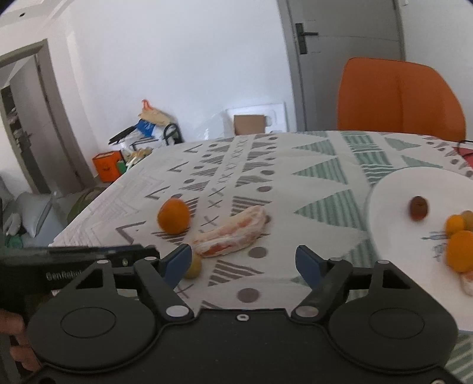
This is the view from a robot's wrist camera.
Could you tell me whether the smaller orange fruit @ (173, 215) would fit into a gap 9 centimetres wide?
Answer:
Yes
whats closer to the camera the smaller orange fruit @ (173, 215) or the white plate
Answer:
The white plate
